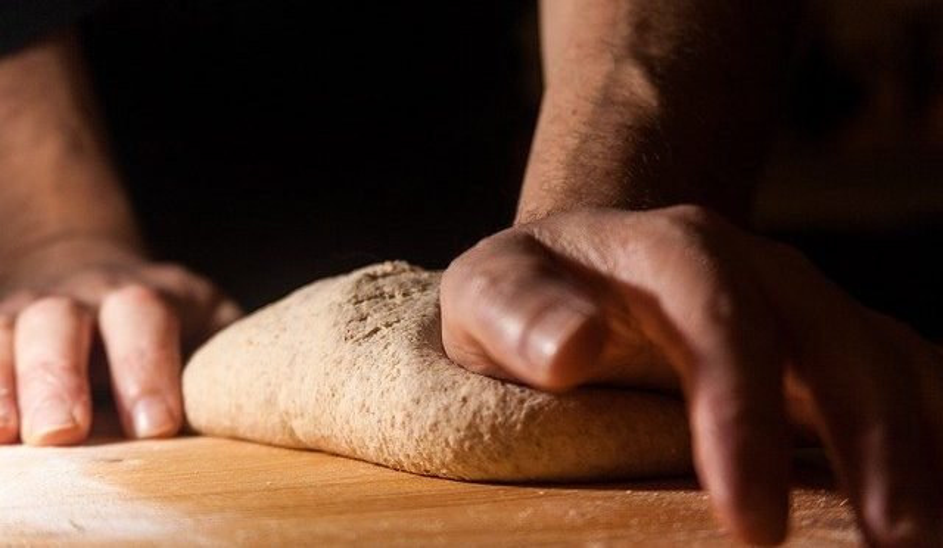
The camera is separated from the bread dough located at (x=414, y=395) by 23.4 inches.
